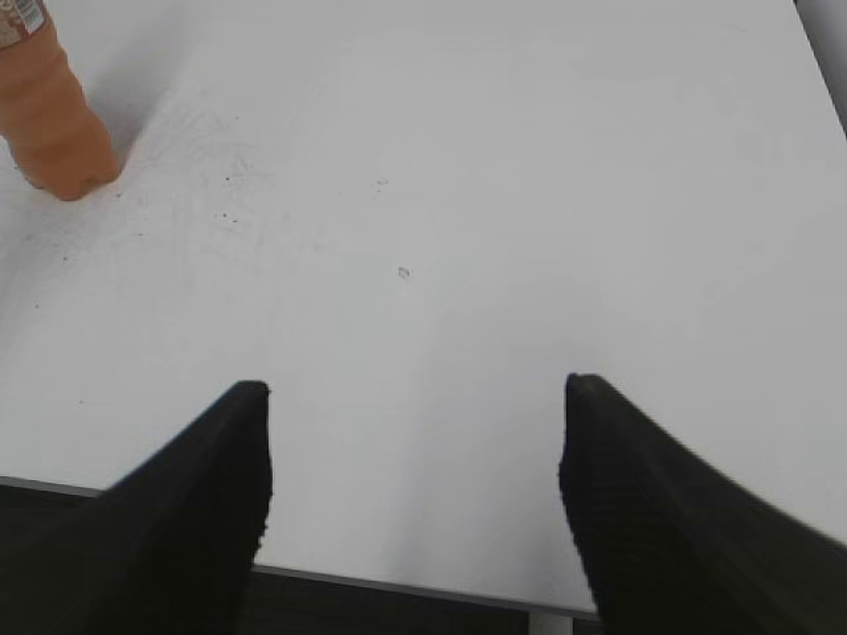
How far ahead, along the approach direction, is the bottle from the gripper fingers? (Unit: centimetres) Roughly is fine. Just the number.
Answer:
33
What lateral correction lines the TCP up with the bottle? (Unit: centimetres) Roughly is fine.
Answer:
left 23
